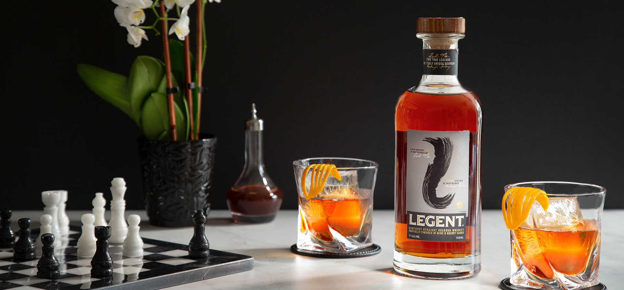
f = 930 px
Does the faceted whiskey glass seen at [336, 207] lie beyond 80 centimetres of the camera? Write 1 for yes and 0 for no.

1

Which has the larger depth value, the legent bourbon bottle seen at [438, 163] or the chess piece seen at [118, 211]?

The chess piece

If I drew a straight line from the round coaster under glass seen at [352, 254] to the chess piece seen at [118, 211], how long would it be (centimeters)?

28.3 centimetres

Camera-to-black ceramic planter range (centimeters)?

116.9 centimetres

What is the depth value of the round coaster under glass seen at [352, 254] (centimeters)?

103.4 centimetres

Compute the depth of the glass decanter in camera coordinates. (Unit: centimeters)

120.9 centimetres

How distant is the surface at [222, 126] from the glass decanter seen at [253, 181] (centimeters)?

13.5 centimetres

